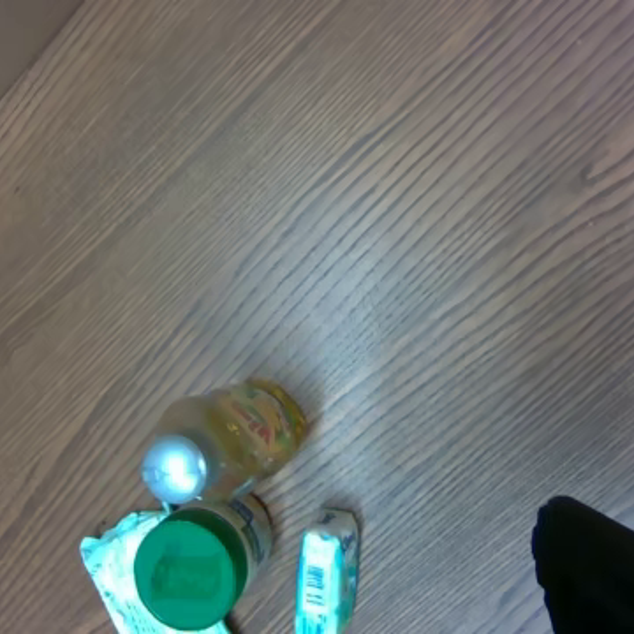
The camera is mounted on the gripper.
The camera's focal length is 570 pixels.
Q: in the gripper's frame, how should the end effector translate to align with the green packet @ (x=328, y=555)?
3.9 centimetres to the right / 20.4 centimetres down.
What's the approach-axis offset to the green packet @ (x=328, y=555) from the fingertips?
18.1 centimetres.
